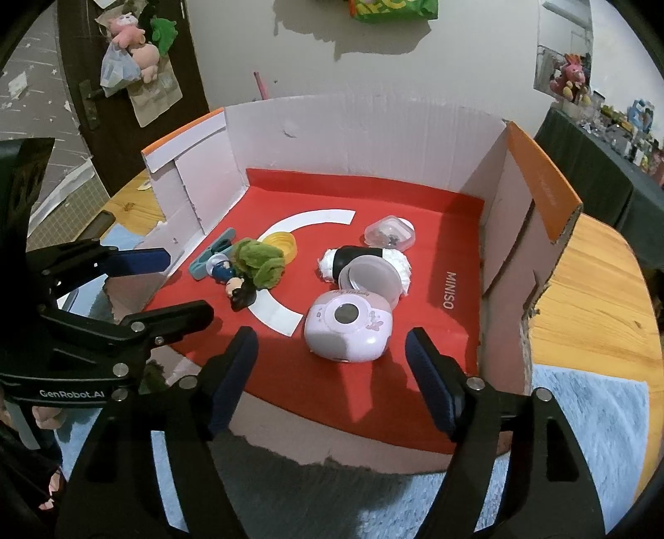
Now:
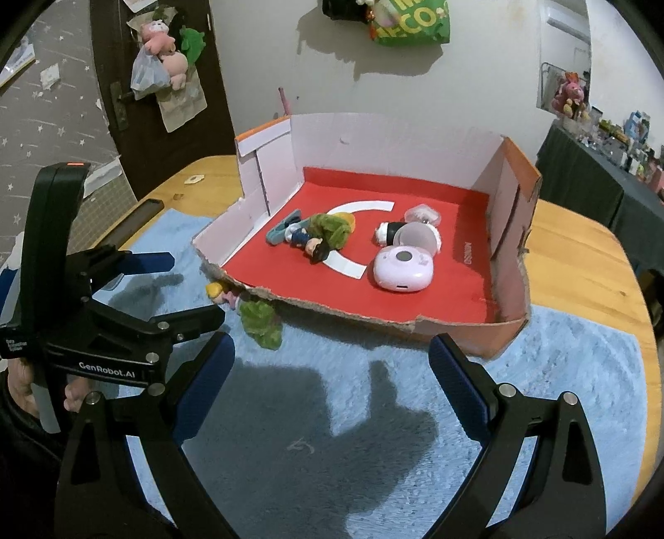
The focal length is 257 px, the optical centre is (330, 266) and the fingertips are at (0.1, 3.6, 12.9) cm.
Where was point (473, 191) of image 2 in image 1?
[463, 195]
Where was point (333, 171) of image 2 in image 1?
[280, 172]
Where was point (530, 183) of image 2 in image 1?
[559, 211]
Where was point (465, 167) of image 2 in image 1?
[452, 161]
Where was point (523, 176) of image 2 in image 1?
[543, 190]
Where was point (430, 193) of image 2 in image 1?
[405, 198]
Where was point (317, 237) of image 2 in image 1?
[238, 275]
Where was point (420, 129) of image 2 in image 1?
[386, 111]
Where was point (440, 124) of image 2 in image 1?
[414, 103]
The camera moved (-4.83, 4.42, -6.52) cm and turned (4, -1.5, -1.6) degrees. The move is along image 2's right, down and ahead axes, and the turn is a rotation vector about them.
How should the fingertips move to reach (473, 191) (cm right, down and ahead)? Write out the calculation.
Same point in image 1: (463, 195)
Lens distortion: too large to triangulate
Depth by eye ≈ 26.1 cm
Right of the camera ≈ 16.9 cm
Down from the camera ≈ -8.9 cm
From the fingertips = (right, down, depth) - fingertips = (16.9, -8.9, 26.1) - (0.1, 3.6, 12.9) = (16.8, -12.5, 13.2) cm
Between the fingers? no
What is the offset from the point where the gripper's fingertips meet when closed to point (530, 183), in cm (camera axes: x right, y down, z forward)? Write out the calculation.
Same point in image 1: (559, 211)
Lens distortion: too large to triangulate
Depth by eye ≈ 13.4 cm
Right of the camera ≈ 14.2 cm
Down from the camera ≈ -5.9 cm
From the fingertips = (right, down, depth) - fingertips = (14.2, -5.9, 13.4) - (0.1, 3.6, 12.9) = (14.1, -9.5, 0.5) cm
Between the fingers? no
